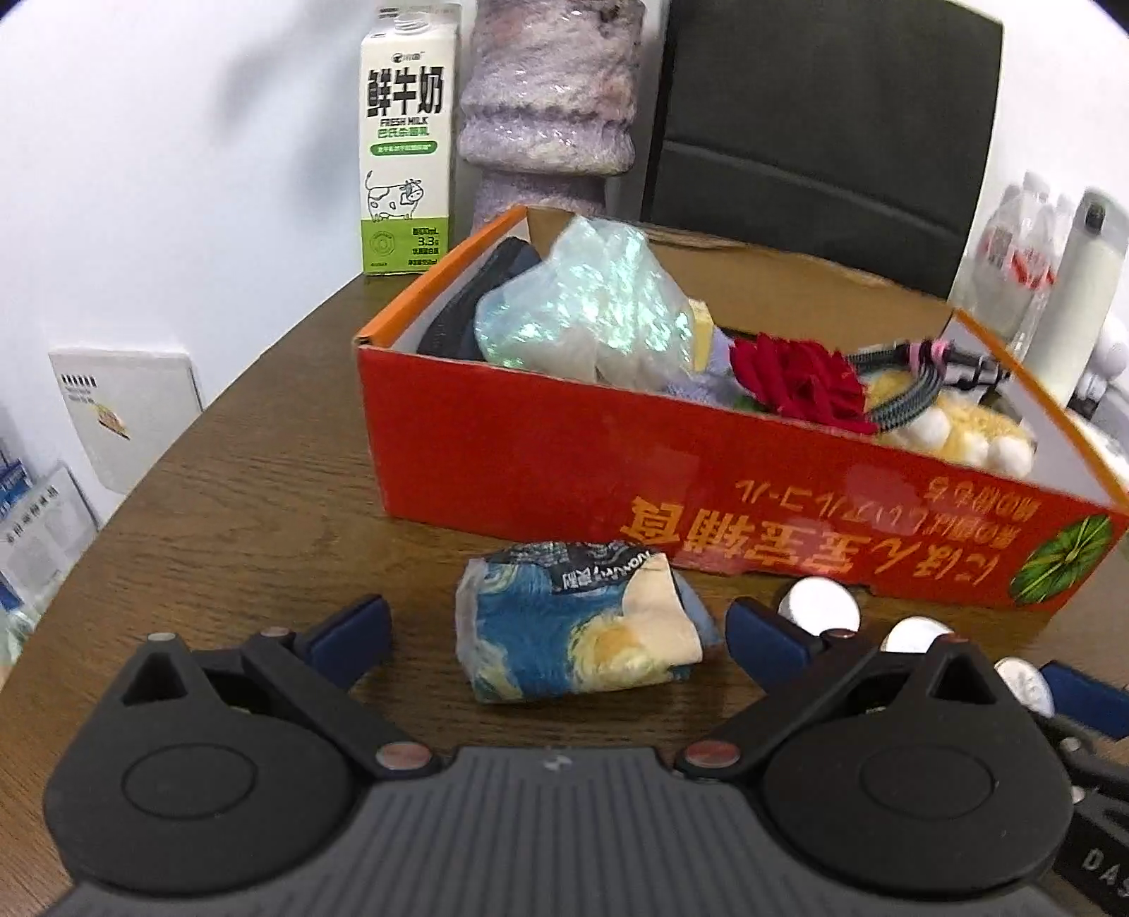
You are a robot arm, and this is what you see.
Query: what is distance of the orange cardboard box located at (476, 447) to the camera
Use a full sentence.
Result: The distance from the camera to the orange cardboard box located at (476, 447) is 15.7 cm.
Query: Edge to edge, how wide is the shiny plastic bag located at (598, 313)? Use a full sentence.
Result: The estimated width of the shiny plastic bag located at (598, 313) is 5.8 cm.
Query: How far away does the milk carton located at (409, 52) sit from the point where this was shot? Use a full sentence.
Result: The camera is separated from the milk carton located at (409, 52) by 28.3 cm.
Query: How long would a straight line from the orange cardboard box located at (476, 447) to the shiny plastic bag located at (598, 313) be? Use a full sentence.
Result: From the orange cardboard box located at (476, 447) to the shiny plastic bag located at (598, 313) it is 5.4 cm.
